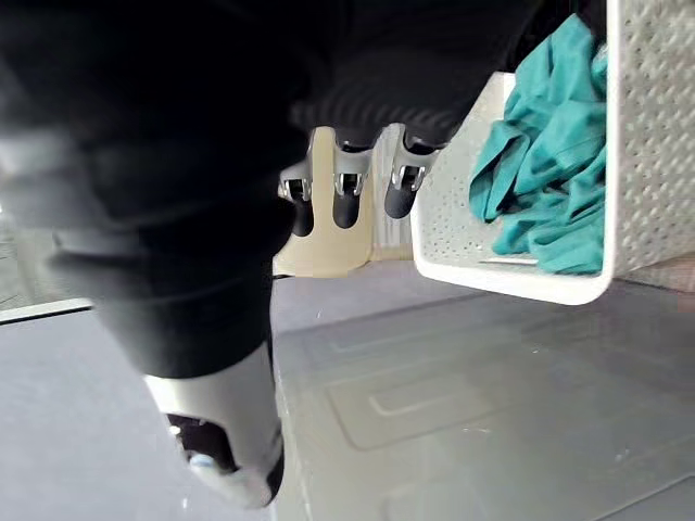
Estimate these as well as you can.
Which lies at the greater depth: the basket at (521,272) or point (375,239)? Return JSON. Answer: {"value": "point (375,239)"}
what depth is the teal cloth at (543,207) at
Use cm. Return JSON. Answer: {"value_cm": 32.4}
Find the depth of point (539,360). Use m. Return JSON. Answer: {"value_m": 0.436}
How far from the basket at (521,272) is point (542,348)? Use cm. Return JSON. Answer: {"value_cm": 23.0}
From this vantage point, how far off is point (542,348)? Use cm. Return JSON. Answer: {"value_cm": 46.2}
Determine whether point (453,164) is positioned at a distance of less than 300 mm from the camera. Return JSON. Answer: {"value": false}
